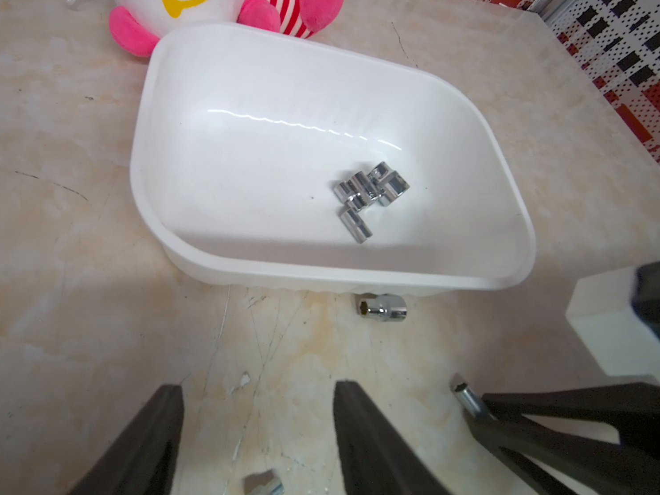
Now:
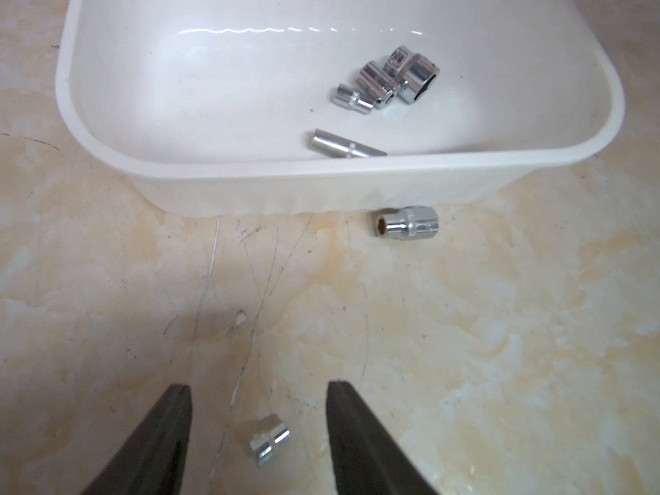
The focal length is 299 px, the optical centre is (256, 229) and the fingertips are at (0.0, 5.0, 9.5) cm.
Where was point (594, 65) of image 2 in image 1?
[518, 214]
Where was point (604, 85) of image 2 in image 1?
[525, 232]
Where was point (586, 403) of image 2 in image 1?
[502, 467]
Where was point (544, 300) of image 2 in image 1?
[476, 379]
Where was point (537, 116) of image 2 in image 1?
[478, 240]
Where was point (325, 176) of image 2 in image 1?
[327, 279]
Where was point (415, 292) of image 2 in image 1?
[385, 366]
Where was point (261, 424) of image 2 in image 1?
[257, 479]
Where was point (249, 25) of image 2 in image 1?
[266, 115]
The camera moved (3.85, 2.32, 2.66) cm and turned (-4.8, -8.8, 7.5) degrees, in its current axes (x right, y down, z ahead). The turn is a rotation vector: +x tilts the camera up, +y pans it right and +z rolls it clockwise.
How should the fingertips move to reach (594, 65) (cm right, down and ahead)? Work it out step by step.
Same point in image 1: (518, 214)
Lens distortion: small, but non-square pixels can throw off triangulation
Depth by eye: about 13.9 cm
Right of the camera: about 15.8 cm
Down from the camera: about -7.1 cm
From the fingertips = (right, down, depth) - fingertips = (15.8, -7.1, 13.9) - (0.0, 5.0, 9.5) = (15.8, -12.1, 4.4) cm
Between the fingers? no
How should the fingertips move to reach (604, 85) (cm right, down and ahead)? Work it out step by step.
Same point in image 1: (525, 232)
Lens distortion: small, but non-square pixels can throw off triangulation
Depth by eye: about 13.4 cm
Right of the camera: about 15.6 cm
Down from the camera: about -6.0 cm
From the fingertips = (right, down, depth) - fingertips = (15.6, -6.0, 13.4) - (0.0, 5.0, 9.5) = (15.6, -11.0, 3.9) cm
Between the fingers? no
